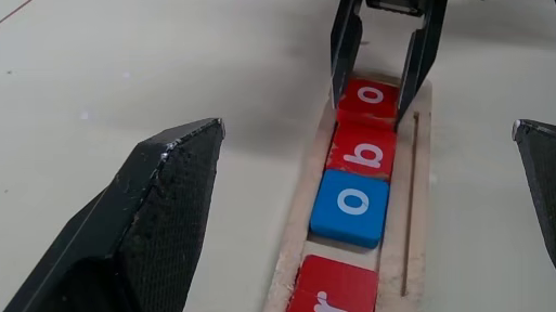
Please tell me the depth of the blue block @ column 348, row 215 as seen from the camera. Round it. Around 19cm.
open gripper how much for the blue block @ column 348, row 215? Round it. Around 3cm.
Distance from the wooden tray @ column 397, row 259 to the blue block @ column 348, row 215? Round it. Around 3cm.
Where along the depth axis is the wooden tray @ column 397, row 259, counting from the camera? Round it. Around 18cm.
